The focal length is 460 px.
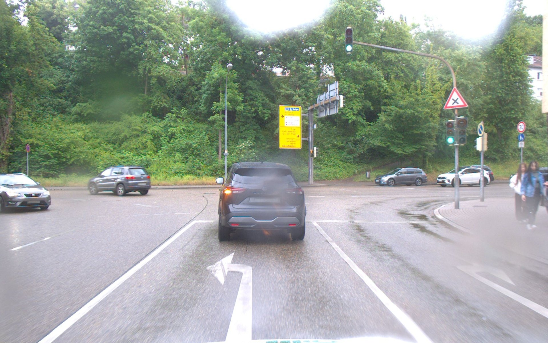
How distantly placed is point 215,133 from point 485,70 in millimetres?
30858

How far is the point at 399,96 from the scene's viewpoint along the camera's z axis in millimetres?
47159

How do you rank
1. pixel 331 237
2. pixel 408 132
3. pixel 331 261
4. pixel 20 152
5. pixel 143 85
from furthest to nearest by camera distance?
pixel 143 85 → pixel 408 132 → pixel 20 152 → pixel 331 237 → pixel 331 261

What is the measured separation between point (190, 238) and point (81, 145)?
34.4 meters

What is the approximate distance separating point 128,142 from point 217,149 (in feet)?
27.6

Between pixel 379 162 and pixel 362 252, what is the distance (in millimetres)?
42331

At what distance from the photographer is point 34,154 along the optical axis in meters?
39.0

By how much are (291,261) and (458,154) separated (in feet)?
157

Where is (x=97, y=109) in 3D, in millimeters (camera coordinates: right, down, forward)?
(-19076, -5908, 48489)

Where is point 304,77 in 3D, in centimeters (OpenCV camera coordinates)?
(250, -845, 4504)

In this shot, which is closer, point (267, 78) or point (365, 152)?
point (365, 152)

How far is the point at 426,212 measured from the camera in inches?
652

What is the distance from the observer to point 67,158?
40.2 m

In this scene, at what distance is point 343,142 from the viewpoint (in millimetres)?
49150

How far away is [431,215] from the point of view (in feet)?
50.7

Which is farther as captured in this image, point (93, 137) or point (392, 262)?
point (93, 137)

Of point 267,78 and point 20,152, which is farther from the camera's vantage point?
point 267,78

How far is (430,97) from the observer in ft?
150

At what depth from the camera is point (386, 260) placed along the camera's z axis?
7.91m

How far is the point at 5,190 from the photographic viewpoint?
1790cm

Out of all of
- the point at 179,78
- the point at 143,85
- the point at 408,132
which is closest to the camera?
the point at 408,132

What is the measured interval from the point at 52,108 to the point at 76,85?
6.19 metres

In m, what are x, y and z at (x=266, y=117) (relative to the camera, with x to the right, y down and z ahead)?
(-1.19, -4.74, 44.89)
